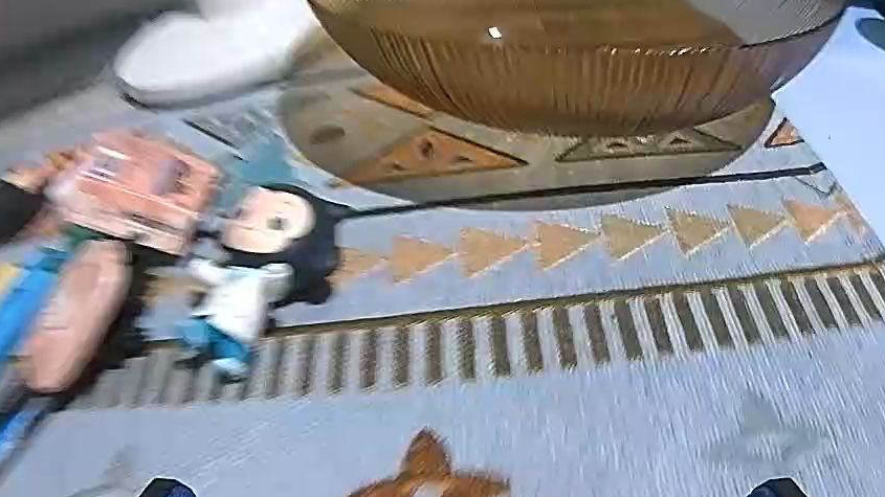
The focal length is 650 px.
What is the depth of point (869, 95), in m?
0.359
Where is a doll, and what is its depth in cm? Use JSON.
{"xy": [277, 258], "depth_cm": 25.0}
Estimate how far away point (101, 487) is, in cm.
20.9
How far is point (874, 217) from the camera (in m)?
0.280
